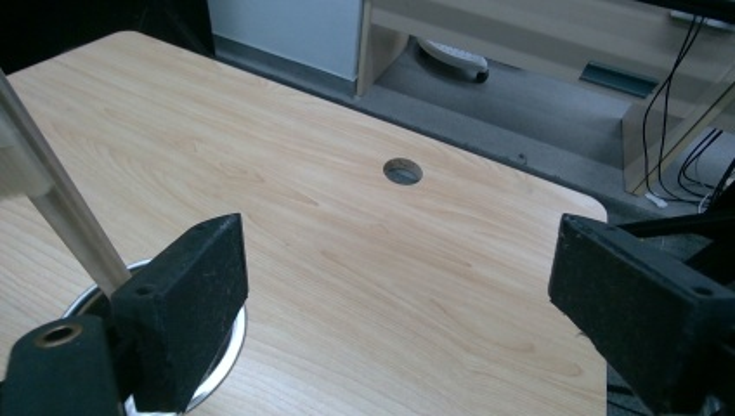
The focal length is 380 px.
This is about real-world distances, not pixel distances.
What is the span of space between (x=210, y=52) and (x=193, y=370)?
1966mm

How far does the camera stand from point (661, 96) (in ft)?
4.032

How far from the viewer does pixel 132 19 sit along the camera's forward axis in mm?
1453

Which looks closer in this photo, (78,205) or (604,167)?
(78,205)

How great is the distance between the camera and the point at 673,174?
155.0 cm

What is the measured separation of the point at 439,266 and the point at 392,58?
5.708 feet

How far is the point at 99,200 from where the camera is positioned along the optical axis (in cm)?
39.2

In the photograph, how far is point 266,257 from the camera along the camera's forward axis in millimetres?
366

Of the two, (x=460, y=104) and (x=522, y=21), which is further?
(x=460, y=104)

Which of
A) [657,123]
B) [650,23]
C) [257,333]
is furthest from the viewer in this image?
[657,123]

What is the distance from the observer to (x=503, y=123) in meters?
1.687

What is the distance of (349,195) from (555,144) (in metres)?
1.476

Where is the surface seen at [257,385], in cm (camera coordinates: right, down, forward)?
(-8.4, 13.7, 28.8)

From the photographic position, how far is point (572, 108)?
1851 mm

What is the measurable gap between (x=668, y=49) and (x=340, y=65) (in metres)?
1.149

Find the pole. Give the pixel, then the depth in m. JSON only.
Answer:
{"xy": [52, 203], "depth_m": 0.184}

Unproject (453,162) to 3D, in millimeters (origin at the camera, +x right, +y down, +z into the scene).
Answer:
(113, -60, 494)

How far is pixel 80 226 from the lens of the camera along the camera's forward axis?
7.94 inches
